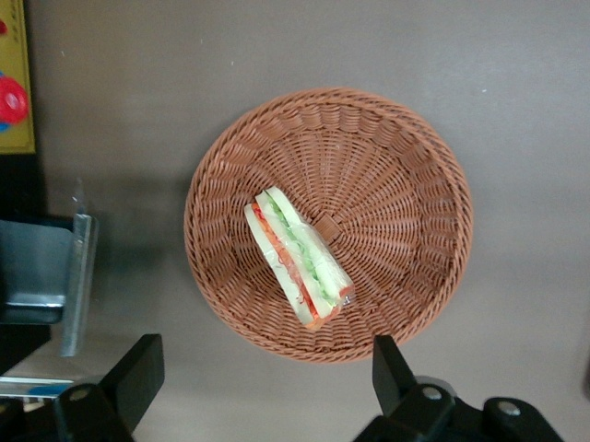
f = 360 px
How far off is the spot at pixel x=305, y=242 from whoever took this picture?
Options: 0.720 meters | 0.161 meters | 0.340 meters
0.340 meters
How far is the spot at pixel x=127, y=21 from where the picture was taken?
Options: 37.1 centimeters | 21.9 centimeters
37.1 centimeters
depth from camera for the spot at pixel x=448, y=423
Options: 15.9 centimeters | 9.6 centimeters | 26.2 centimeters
9.6 centimeters
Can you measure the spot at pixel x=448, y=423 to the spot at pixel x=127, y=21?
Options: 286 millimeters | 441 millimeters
441 millimeters
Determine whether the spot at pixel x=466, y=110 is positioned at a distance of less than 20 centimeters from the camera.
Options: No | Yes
No
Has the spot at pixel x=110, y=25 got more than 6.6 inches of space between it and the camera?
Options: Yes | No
Yes
